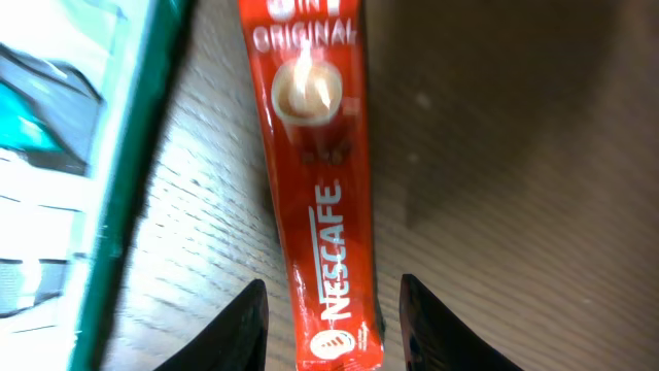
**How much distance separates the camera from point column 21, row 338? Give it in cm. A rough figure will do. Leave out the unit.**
9

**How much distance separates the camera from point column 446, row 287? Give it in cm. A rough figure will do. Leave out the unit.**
13

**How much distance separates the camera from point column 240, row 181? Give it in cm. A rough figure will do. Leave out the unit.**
10

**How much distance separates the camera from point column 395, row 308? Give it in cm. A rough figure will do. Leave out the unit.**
13

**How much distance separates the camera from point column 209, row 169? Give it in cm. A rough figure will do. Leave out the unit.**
10

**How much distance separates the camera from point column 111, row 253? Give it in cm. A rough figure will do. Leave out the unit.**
9

